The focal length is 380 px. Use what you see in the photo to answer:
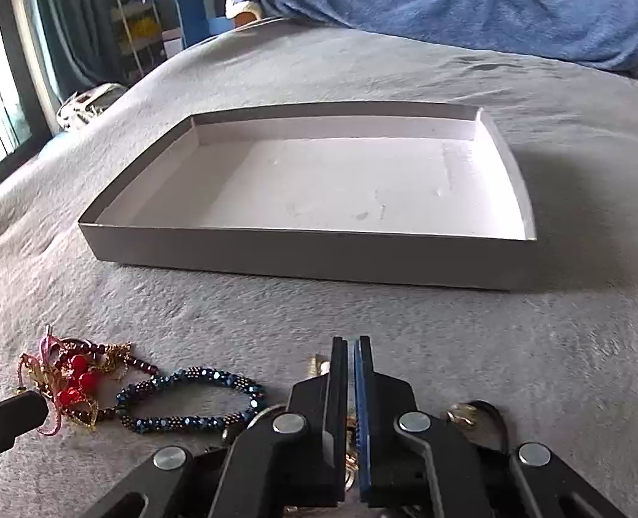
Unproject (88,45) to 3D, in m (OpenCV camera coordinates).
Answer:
(-1.244, -1.116, 1.493)

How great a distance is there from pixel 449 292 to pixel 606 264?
115 millimetres

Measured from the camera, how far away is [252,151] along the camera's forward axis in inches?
13.76

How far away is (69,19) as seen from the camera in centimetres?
131.8

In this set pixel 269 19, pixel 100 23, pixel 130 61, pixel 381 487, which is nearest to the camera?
pixel 381 487

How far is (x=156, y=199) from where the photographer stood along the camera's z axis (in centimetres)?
30.4

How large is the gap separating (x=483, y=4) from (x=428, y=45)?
19.9 cm

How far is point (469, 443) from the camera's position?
69 millimetres

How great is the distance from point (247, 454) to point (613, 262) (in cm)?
24.5

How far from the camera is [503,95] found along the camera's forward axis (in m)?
0.430

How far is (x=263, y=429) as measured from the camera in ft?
0.255

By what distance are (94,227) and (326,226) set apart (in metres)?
0.159

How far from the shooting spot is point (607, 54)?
570 mm

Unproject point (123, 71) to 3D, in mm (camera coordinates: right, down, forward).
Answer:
(-1143, -1068, 1774)

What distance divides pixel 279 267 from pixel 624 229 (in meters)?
0.251

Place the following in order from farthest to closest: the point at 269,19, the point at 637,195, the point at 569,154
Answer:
the point at 269,19 > the point at 569,154 > the point at 637,195

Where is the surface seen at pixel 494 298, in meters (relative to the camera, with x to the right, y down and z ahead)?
(0.095, 0.022, 0.189)

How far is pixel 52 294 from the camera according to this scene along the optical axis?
0.235 meters

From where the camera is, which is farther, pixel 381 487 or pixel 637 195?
pixel 637 195

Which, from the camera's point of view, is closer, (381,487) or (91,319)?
(381,487)

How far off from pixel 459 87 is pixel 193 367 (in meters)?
0.472

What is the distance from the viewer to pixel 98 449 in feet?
0.478
